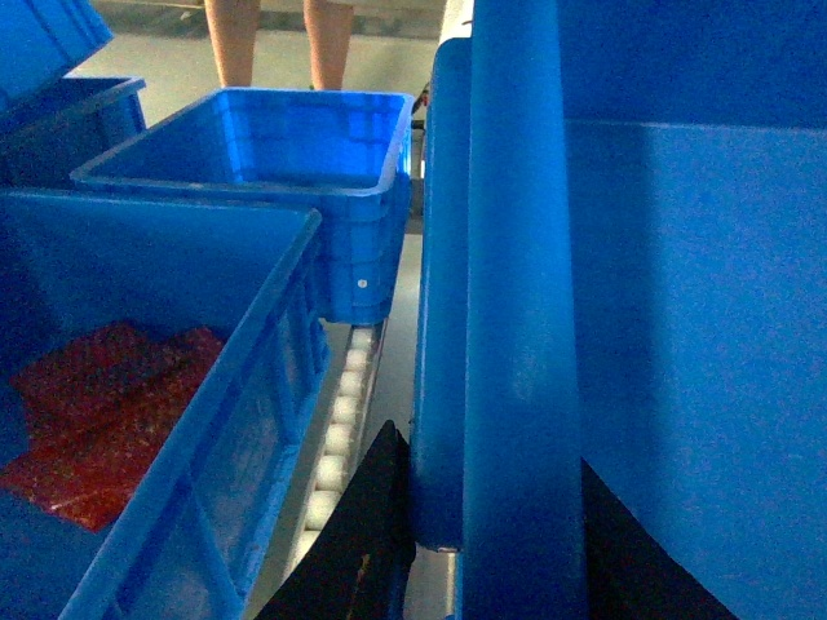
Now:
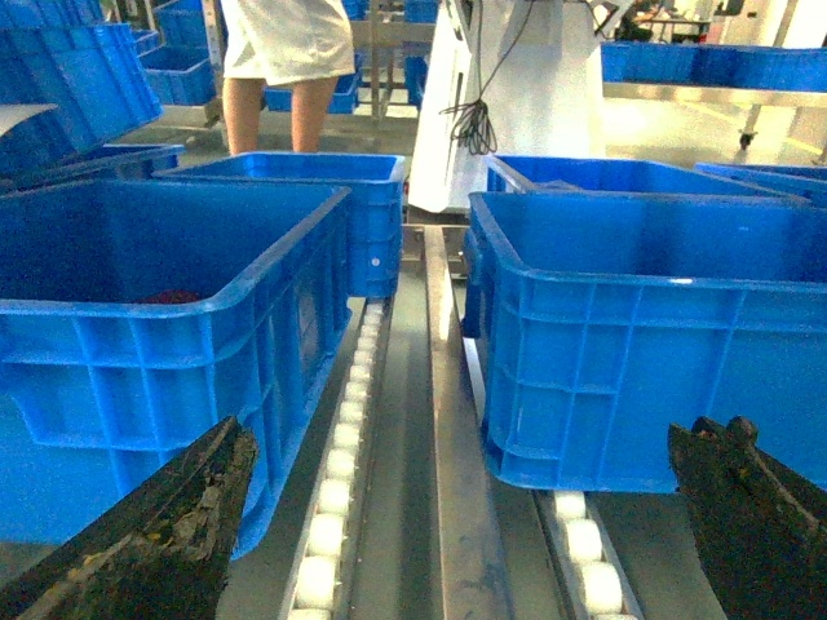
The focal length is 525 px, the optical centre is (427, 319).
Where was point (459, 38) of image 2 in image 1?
out of view
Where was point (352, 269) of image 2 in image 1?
[334, 291]
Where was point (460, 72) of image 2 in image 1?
out of view
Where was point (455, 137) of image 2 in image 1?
hidden
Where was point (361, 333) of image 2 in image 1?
[343, 386]
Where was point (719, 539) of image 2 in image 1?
on the gripper
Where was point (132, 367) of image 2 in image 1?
out of view
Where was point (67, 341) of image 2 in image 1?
out of view
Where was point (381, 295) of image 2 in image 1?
[371, 321]
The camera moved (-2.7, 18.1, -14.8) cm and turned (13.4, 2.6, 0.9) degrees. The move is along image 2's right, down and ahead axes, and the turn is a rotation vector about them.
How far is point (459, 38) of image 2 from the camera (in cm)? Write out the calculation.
Match in image 1: out of view, so can't triangulate
Estimated depth ≈ 128.2 cm
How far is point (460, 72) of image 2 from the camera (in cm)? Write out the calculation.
Match in image 1: out of view, so can't triangulate
Estimated depth ≈ 129.1 cm
